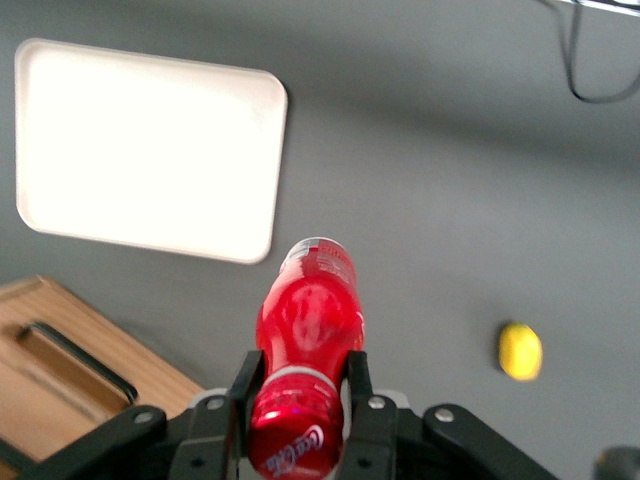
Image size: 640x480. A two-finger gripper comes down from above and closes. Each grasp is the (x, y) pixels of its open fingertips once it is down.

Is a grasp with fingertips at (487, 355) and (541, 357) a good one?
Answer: Yes

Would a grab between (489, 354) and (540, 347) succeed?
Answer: Yes

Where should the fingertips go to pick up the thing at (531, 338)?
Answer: [[494, 365], [535, 330]]

